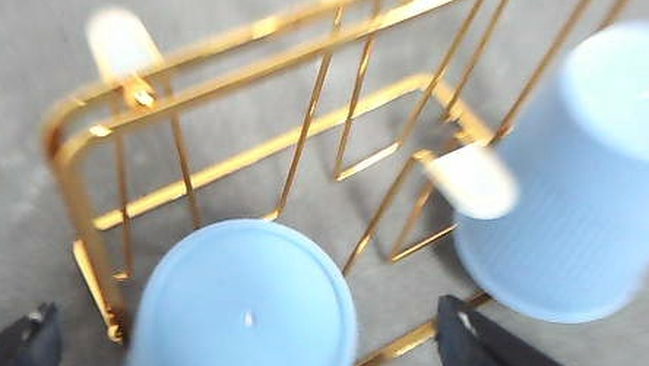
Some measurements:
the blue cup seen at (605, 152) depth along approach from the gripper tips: 4 inches.
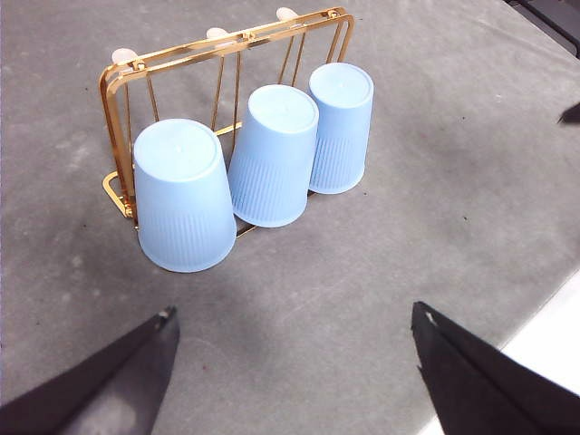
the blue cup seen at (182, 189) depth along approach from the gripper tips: 6 inches.
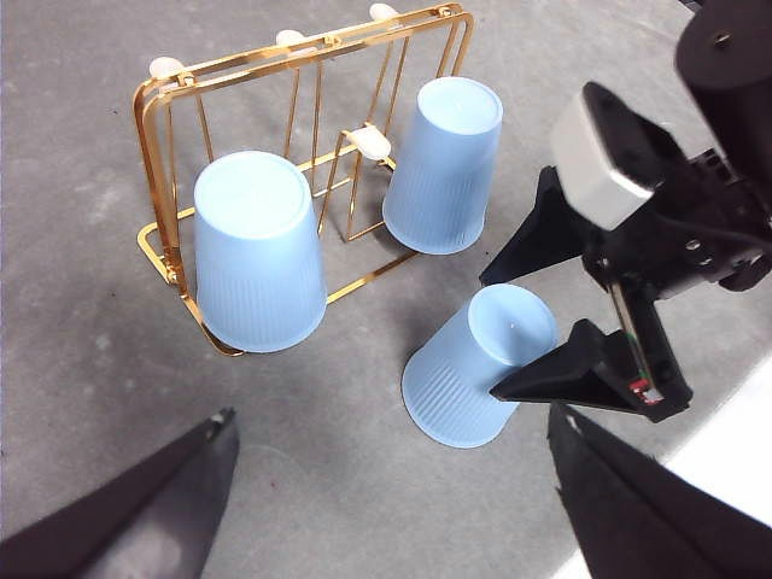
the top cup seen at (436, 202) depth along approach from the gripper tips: 11 inches.
